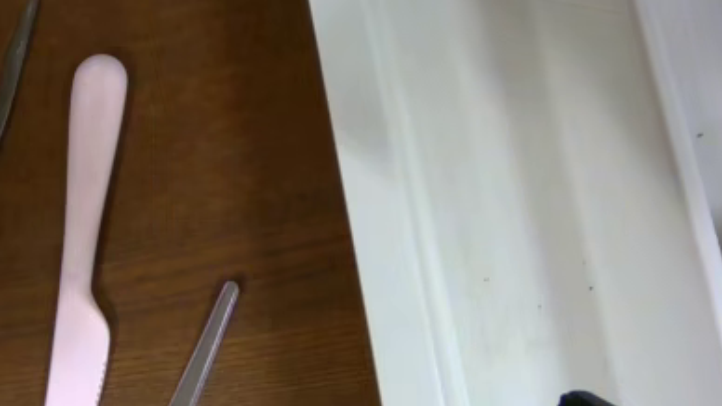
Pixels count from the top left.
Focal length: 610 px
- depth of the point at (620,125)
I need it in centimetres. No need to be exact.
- 23 centimetres.
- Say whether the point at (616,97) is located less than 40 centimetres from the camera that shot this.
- Yes.
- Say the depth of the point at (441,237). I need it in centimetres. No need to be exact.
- 22 centimetres.
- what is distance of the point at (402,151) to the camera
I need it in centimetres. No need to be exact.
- 23 centimetres.
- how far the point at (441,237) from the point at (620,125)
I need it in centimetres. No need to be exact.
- 7 centimetres.
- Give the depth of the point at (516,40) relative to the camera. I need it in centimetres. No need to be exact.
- 23 centimetres.
